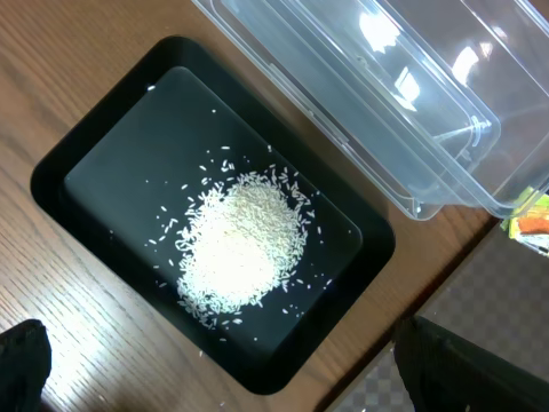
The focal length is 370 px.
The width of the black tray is 0.202 metres.
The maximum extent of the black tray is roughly 0.287 metres.
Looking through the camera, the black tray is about 0.348 metres away.
